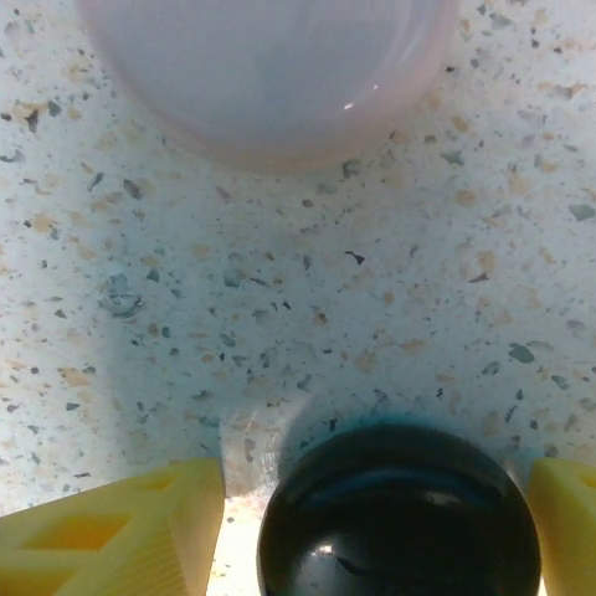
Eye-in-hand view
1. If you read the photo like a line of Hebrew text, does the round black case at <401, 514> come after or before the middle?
before
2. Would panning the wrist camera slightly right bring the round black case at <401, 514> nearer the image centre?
yes
